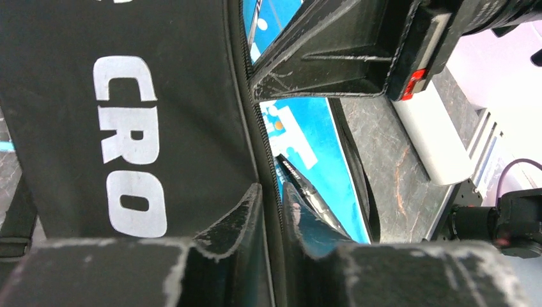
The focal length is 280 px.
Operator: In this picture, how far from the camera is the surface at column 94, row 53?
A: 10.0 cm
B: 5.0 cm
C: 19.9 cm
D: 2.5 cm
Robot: C: 19.9 cm
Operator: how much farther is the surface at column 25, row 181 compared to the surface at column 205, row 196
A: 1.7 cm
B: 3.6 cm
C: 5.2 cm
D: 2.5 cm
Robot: B: 3.6 cm
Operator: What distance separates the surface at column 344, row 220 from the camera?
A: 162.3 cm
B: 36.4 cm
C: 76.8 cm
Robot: B: 36.4 cm
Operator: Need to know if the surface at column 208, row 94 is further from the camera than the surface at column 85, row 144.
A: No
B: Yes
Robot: A: No
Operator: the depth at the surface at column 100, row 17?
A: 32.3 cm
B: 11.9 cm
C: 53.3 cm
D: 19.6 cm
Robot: D: 19.6 cm
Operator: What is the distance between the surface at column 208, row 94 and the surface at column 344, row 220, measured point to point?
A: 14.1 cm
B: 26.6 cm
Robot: B: 26.6 cm
